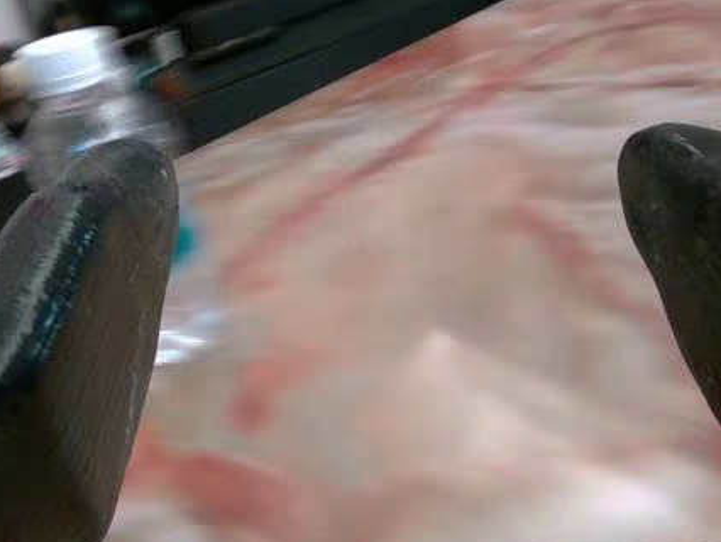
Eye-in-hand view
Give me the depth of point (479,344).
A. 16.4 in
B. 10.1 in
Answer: B
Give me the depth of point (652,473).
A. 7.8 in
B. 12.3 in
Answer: A
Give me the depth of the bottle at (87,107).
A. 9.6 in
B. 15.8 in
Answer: A
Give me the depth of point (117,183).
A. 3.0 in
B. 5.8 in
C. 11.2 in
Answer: A
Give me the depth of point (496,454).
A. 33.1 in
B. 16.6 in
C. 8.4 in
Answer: C
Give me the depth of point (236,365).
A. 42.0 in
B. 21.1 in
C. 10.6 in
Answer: C
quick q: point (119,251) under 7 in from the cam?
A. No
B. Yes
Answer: B
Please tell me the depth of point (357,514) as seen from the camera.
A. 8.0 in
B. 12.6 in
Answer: A
